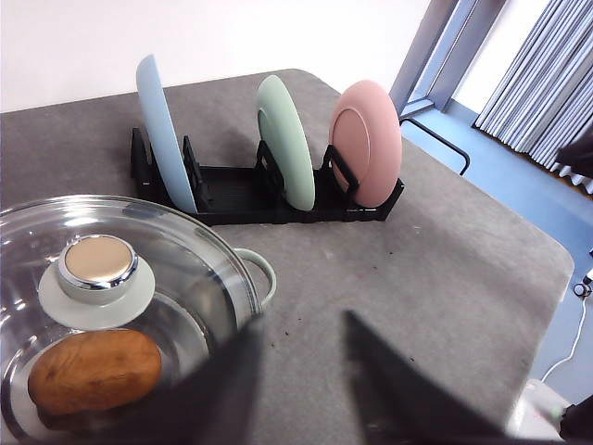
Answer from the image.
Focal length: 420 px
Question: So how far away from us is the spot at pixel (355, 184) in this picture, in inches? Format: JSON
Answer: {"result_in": 26.2}

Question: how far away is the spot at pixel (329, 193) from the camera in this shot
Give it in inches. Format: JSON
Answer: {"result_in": 29.5}

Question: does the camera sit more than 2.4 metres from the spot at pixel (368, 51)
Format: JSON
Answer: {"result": false}

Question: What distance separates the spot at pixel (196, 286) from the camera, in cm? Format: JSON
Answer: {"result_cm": 41.0}

